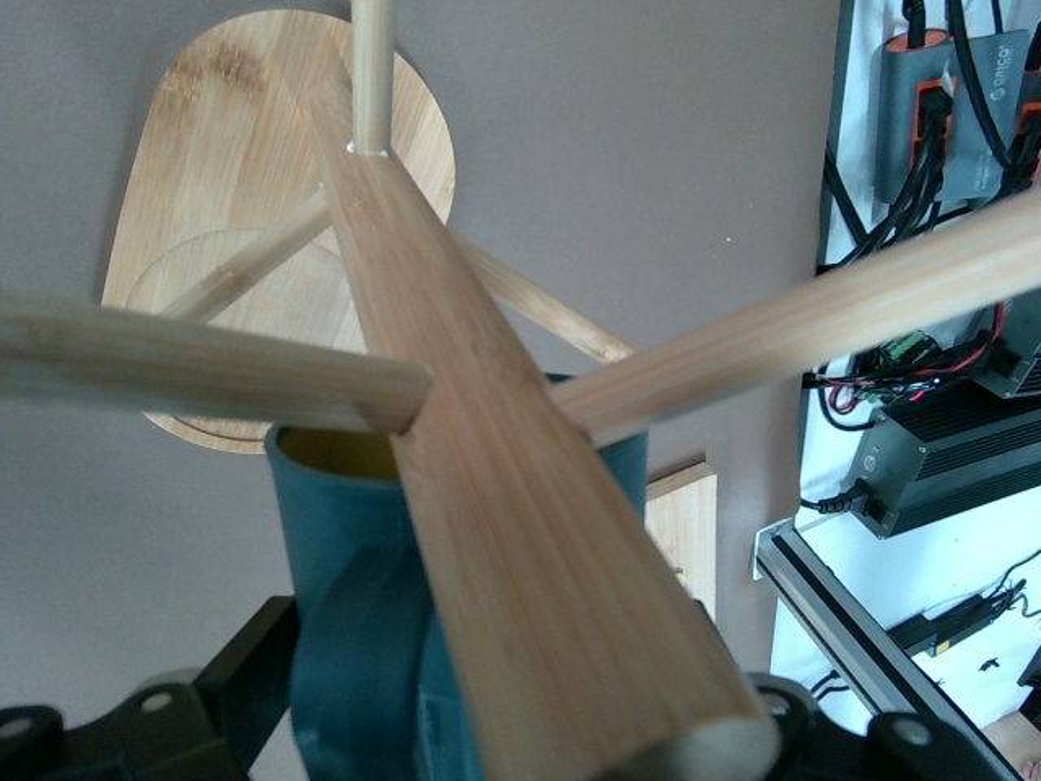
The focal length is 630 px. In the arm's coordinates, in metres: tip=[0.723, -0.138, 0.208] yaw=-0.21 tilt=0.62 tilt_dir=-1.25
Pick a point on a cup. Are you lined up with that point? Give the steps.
Cup: pixel (340, 653)
Spot straight below the gripper: (362, 298)
Offset right in the picture ≈ -0.030 m
Offset up in the picture ≈ 0.060 m (measured in the arm's xy plane; from this camera angle, the point appears below the landing spot)
Picture right, in the arm's axes = (cos(yaw), sin(yaw)) = (cos(-0.21), sin(-0.21)) = (0.978, -0.208)
Picture up, in the arm's axes = (-sin(yaw), cos(yaw)) = (0.208, 0.978)
Move = offset right · picture right + offset up · picture up = -0.030 · (0.978, -0.208) + 0.060 · (0.208, 0.978) = (-0.017, 0.065) m
Goal = tip + move = (0.723, -0.138) + (-0.017, 0.065) = (0.706, -0.073) m
Distance to move = √((-0.017)² + 0.065²) = 0.067 m
Lined up (within 0.02 m)? 0.067 ≥ 0.02, so no
